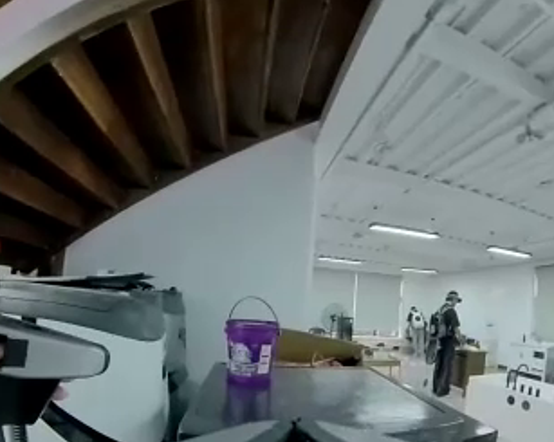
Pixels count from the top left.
> Checking: how far is the point at x=464, y=356 from my camera right now in cm? Digits only.
337
> Quick one: depth of the point at x=278, y=305 in cm? Digits only.
189
> Determine whether the point at x=419, y=119 is positioned at a distance of less than 500 cm from the camera. True or false?
True
